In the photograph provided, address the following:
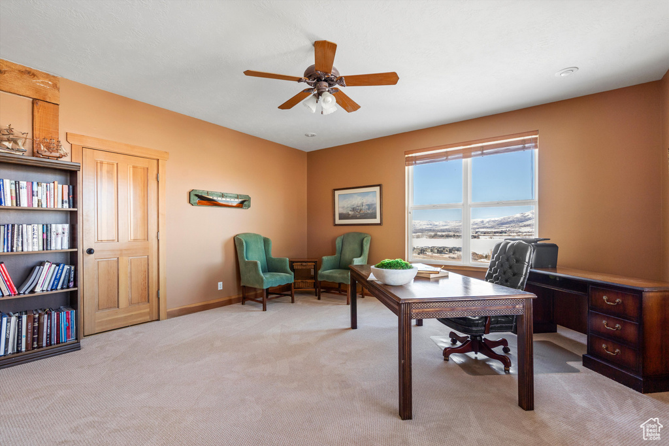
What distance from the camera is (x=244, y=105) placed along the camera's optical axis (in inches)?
151

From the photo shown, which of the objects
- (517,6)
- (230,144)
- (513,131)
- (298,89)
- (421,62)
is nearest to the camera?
(517,6)

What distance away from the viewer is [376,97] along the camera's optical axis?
3617 millimetres

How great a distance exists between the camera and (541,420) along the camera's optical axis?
5.93 ft

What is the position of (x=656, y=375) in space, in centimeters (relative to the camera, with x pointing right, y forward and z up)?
(230, 214, -108)

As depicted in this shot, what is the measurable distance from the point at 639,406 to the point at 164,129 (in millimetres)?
5284

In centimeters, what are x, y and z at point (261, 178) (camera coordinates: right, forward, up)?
(-128, 529, 79)

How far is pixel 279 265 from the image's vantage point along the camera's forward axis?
4.91m

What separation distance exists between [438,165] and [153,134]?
13.4 ft

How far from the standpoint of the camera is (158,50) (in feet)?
8.67

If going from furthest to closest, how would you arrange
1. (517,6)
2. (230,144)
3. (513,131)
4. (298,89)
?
(230,144)
(513,131)
(298,89)
(517,6)

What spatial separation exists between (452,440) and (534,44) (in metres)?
3.04

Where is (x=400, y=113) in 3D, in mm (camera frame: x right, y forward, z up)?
(913, 4133, 1506)

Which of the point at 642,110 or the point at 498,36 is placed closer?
the point at 498,36

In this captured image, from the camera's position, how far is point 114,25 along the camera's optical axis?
2322mm

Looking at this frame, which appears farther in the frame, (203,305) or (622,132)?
(203,305)

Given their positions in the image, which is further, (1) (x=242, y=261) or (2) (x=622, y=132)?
(1) (x=242, y=261)

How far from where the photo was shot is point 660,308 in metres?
2.18

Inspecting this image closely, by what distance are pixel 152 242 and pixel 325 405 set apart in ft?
10.1

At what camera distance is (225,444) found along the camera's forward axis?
5.35 ft

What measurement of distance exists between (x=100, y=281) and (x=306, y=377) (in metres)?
2.69

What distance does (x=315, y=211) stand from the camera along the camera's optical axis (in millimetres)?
6098

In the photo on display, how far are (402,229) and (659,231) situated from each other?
2.94 meters
